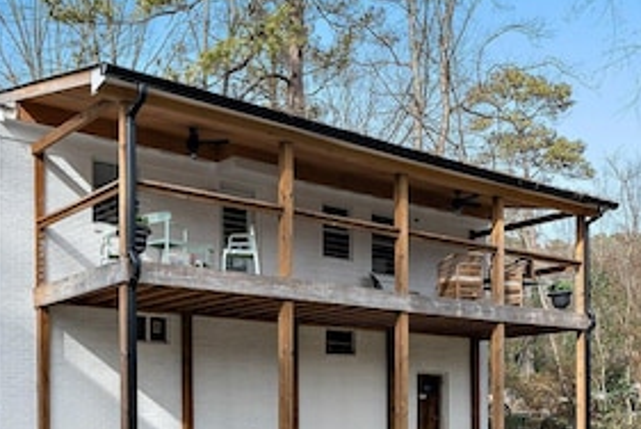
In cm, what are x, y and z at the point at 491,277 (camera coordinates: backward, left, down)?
(-1610, -289, 110)

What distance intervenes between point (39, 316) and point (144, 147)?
9.73 feet

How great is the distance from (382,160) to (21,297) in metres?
5.64

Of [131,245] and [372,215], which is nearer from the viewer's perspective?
[131,245]

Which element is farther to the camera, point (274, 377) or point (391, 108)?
point (391, 108)

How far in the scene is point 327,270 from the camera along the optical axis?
1585 cm

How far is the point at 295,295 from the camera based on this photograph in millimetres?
12199

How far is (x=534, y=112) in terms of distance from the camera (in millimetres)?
27983

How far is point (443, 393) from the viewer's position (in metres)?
17.6

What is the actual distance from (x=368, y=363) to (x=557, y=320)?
3.35 meters

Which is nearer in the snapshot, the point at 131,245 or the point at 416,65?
the point at 131,245

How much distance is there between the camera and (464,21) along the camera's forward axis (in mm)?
23497

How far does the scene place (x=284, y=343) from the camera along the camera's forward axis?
39.3ft

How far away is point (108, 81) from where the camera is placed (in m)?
10.4

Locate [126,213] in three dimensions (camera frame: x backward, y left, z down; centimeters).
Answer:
(-1052, 226, -2)

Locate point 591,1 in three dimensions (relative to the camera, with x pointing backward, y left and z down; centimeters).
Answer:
(-1752, -477, -375)

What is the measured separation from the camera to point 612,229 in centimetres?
3501

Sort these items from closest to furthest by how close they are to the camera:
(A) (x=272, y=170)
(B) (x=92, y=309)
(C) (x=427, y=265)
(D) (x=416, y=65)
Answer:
(B) (x=92, y=309) → (A) (x=272, y=170) → (C) (x=427, y=265) → (D) (x=416, y=65)

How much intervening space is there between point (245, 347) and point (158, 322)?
1661 mm

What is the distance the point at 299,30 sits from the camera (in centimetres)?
2036

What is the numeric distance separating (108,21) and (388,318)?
10689 mm

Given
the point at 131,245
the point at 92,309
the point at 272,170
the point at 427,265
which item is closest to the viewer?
the point at 131,245

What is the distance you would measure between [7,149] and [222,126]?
9.72 ft
